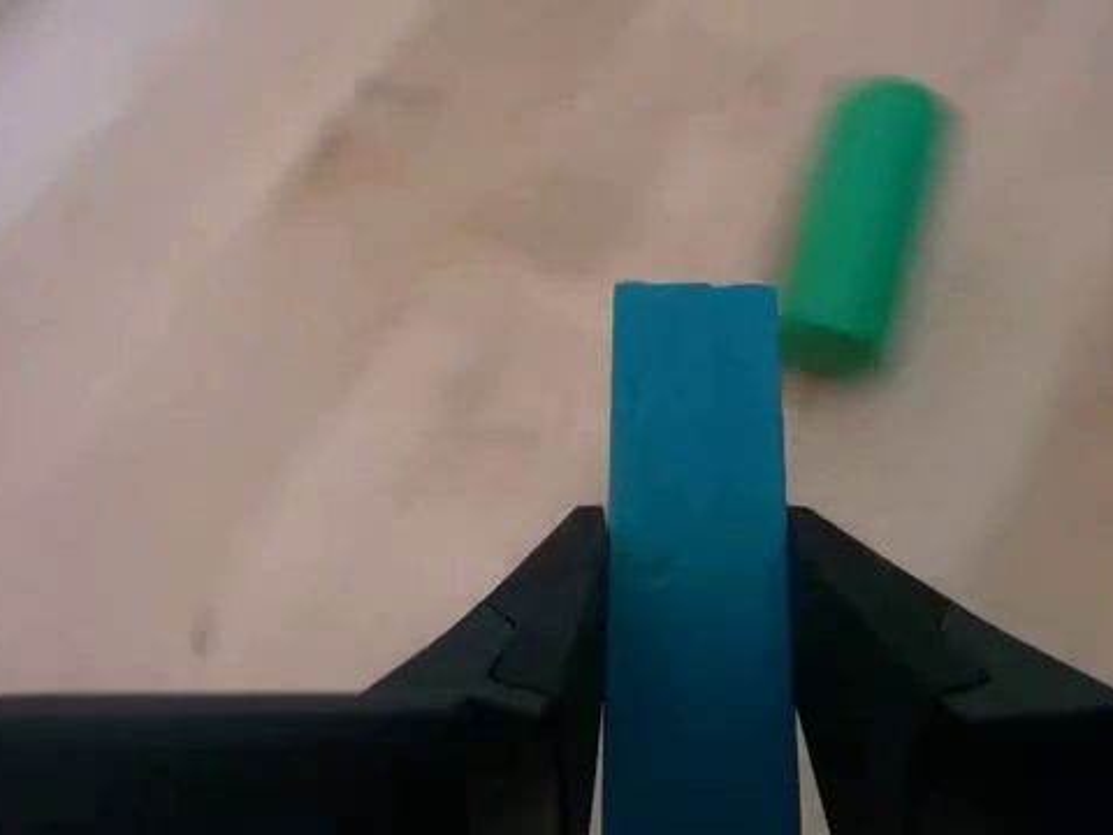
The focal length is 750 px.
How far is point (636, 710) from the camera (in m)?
0.085
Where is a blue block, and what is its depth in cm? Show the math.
Location: (699, 703)
Endpoints: (610, 560), (784, 560)
Size in pixels = 784 - 610 = 174 px
Actual size ≈ 2.1 cm
Distance from the camera = focal length · actual size / size in pixels = 750 · 2.1 / 174 = 9.1 cm
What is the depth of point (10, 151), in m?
0.181
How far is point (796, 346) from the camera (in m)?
0.161
